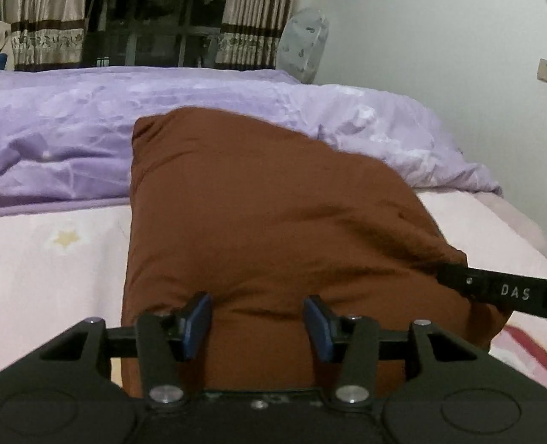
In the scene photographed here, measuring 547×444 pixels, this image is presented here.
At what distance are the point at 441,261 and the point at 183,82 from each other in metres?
0.57

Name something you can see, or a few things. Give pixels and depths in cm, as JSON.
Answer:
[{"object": "white wall", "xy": [444, 35], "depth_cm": 121.0}, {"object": "pink blanket", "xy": [12, 272], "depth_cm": 21.8}, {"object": "folded brown garment", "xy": [266, 222], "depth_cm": 19.2}, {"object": "crumpled purple duvet", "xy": [41, 128], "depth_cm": 34.3}]

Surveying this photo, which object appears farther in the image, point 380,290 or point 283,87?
point 283,87

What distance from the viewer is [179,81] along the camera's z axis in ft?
1.91

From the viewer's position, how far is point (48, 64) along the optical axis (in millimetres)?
1530

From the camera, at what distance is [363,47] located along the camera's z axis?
5.734 ft

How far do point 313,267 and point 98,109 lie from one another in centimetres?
50.3

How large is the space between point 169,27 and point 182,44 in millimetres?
240

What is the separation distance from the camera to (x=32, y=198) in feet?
1.01

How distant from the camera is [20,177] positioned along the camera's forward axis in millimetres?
305

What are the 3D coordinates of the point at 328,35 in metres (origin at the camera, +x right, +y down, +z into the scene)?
(0.420, -1.382, 2.023)

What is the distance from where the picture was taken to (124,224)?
12.58 inches

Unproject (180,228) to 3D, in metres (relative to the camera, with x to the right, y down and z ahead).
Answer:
(-0.055, 0.004, 0.182)

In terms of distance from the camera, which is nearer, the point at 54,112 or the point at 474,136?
the point at 54,112

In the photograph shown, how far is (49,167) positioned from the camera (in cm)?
33.1

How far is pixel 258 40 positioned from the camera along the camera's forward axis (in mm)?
2144

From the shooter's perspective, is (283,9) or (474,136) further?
(283,9)

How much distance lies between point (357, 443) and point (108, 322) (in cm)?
22.1
